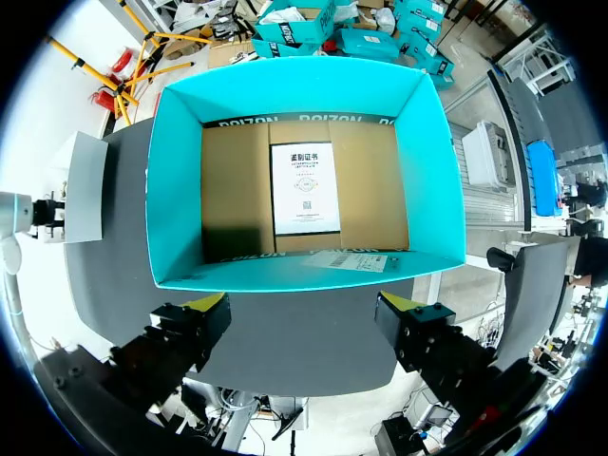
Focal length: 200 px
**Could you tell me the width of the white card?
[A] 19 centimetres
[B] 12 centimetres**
B

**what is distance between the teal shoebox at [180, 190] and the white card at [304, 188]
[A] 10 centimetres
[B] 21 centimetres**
B

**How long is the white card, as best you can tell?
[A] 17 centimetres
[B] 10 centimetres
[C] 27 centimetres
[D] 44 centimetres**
A

